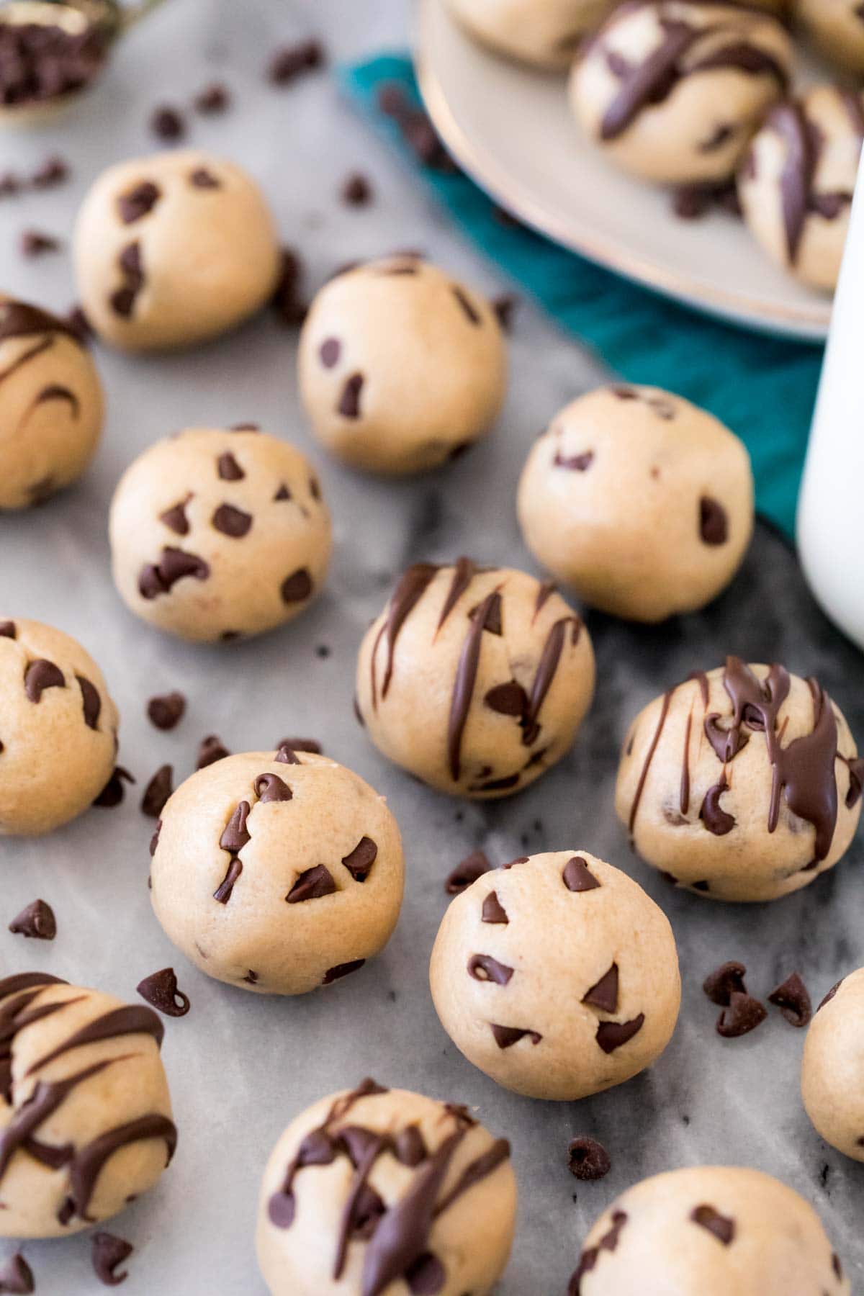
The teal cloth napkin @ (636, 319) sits 367mm from the camera.
